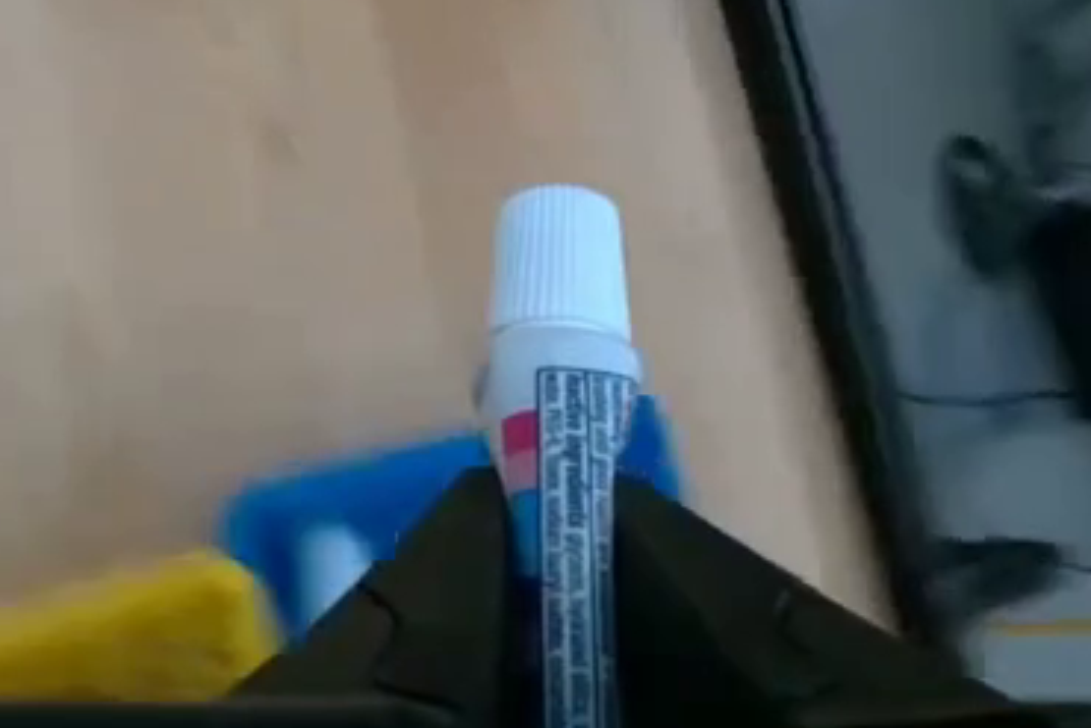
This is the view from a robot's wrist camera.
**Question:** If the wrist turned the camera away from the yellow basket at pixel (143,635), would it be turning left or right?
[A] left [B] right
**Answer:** [B] right

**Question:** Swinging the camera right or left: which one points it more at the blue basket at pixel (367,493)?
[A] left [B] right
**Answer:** [A] left

